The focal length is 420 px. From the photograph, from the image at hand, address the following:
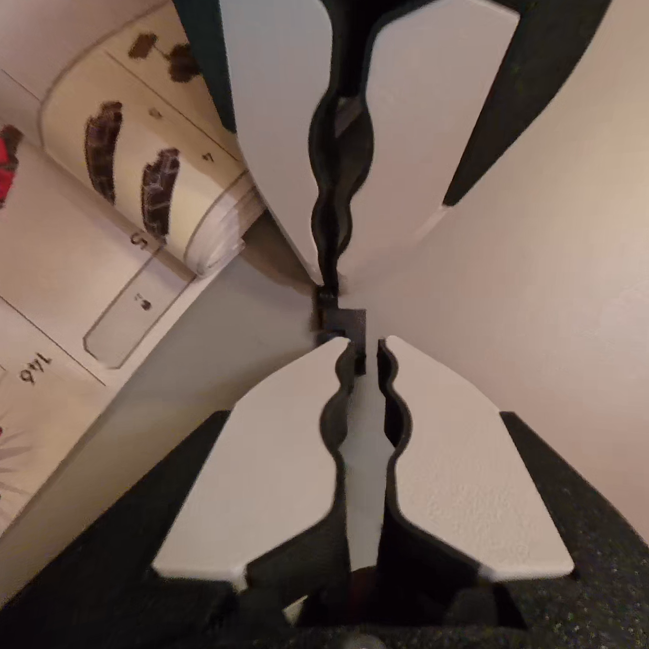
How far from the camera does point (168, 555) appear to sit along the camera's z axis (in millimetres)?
65

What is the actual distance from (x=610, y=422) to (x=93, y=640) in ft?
0.542

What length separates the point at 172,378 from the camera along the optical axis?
166 millimetres

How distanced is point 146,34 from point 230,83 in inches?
2.61

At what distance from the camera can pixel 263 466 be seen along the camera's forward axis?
0.080m

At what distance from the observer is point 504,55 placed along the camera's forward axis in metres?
0.087

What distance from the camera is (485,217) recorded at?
0.158 meters

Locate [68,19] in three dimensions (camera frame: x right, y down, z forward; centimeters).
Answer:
(-7.9, -9.5, 15.7)

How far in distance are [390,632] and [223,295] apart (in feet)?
0.444

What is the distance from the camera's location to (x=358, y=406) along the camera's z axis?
0.515 feet

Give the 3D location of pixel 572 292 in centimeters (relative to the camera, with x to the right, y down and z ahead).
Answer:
(9.4, -1.1, 15.1)

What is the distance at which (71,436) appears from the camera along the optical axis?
16.7cm

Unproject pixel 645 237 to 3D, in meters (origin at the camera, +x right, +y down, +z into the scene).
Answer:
(0.121, -0.032, 0.149)

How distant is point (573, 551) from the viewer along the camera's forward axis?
0.059 meters

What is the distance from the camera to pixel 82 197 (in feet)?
0.564
